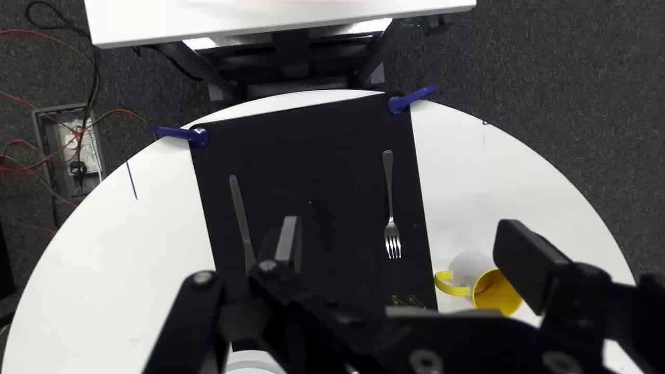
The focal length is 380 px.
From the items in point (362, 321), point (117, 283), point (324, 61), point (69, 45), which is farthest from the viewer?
point (69, 45)

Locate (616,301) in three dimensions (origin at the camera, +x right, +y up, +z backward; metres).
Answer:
(0.085, -0.034, -0.114)

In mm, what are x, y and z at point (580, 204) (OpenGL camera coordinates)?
(419, -27, -644)

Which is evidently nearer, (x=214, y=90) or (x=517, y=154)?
(x=517, y=154)

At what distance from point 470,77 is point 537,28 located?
0.915 ft

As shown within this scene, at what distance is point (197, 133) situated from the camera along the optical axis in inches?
23.28

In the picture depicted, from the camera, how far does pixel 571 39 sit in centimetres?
129.8

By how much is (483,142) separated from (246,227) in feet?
1.350

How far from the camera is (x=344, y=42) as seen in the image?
114.0 centimetres

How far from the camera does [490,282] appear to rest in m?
0.597

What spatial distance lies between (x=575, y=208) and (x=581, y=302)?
2.114 ft

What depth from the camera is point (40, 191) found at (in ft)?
4.309

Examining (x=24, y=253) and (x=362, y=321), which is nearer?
(x=362, y=321)

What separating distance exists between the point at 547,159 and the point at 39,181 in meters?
1.774

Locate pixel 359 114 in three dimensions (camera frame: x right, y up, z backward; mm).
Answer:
(41, 120, -604)

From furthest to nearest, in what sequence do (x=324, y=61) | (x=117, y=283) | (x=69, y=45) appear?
(x=69, y=45) → (x=324, y=61) → (x=117, y=283)

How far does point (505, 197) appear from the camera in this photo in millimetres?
634

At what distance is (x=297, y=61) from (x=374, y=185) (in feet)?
1.787

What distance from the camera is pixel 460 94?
4.263 feet

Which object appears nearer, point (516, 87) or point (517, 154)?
point (517, 154)

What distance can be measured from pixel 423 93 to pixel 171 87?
39.71 inches

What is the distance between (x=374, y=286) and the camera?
0.638 metres

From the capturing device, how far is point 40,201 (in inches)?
51.85
